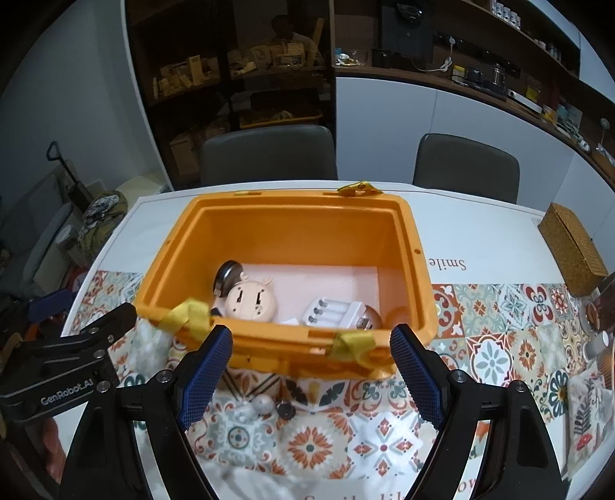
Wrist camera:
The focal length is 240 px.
[request] How far off is the patterned tile-print tablecloth located at (500, 346) from whoever took this picture (metres)? Just the number.
[reply] 0.279
[request] Is the open orange plastic box located at (419, 269) more distant from the camera than 0.1 m? Yes or no?
[reply] yes
[request] How far from the camera would you say the white battery charger located at (334, 312) is (metres)? Just the number.
[reply] 0.303
[request] Can you see whether the spot at (394, 400) or the spot at (351, 336) is farther from the camera?
[reply] spot at (394, 400)
[request] Along the viewing direction, how far away is the spot at (291, 87) (metres)? Just the number.
[reply] 1.011
[request] Let me know the depth of the beige round pig-faced gadget located at (252, 302). Use metres. Just the number.
[reply] 0.305
